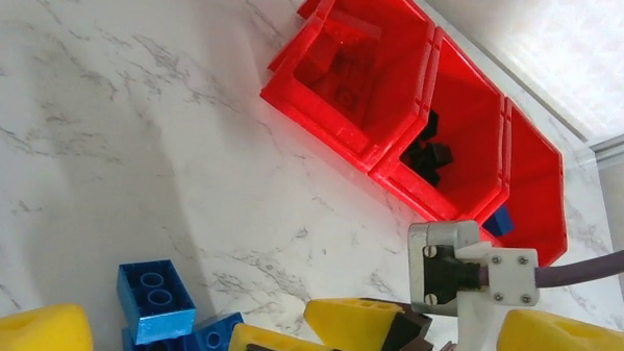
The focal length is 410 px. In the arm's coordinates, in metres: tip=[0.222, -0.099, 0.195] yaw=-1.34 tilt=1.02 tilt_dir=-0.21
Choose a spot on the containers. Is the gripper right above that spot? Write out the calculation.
Containers: pixel (316, 113)
Going straight down, the gripper lands at: (111, 342)
Error right in the picture ≈ 0.124 m
Error up in the picture ≈ 0.183 m
Picture right, in the arm's axes = (cos(yaw), sin(yaw)) = (cos(-1.34), sin(-1.34)) = (0.229, -0.973)
Picture up, in the arm's axes = (-sin(yaw), cos(yaw)) = (0.973, 0.229)
Move = error right × picture right + error up × picture up = 0.124 × (0.229, -0.973) + 0.183 × (0.973, 0.229) = (0.206, -0.079) m
New position = tip + move = (0.222, -0.099) + (0.206, -0.079) = (0.428, -0.178) m
Length of the move = √(0.206² + (-0.079)²) = 0.221 m
Lined up (within 0.02 m)? 0.221 ≥ 0.02, so no
